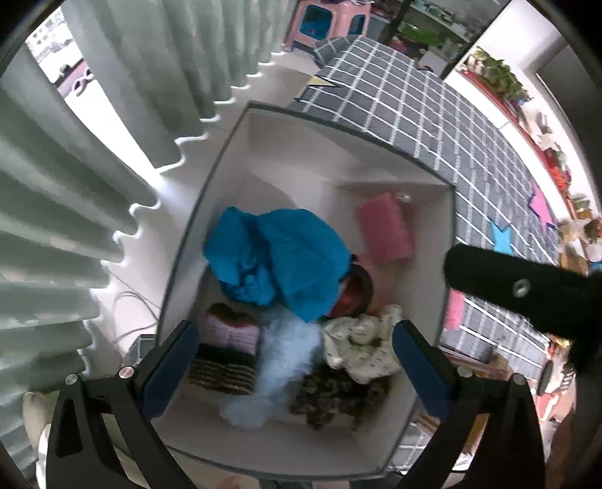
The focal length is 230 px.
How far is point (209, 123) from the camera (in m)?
0.817
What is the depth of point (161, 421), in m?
0.132
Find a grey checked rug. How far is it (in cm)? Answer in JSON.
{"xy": [414, 109], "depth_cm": 29.8}
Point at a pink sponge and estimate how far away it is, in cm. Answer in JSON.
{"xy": [384, 233], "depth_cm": 22.7}
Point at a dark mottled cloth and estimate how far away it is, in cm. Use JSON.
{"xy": [335, 395], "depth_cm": 18.1}
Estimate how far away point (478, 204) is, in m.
0.291
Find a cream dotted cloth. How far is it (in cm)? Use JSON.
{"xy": [361, 346], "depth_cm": 19.4}
